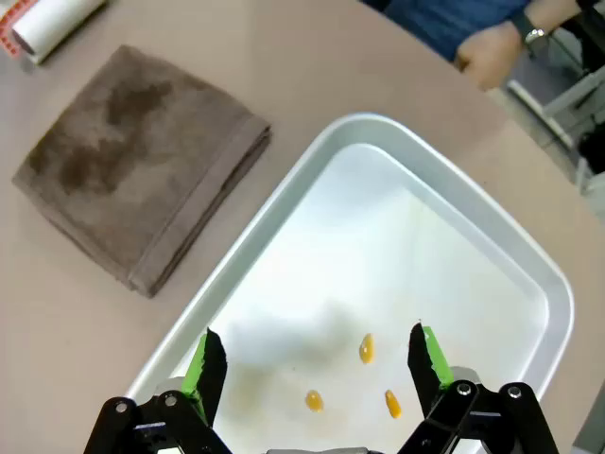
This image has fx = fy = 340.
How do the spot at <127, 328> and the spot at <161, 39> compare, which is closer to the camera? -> The spot at <127, 328>
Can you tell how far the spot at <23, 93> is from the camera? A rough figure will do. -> Approx. 0.24m
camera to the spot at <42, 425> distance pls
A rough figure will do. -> Approx. 0.20m
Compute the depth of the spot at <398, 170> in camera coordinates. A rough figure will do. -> Approx. 0.27m
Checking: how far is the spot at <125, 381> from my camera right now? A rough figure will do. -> Approx. 0.22m
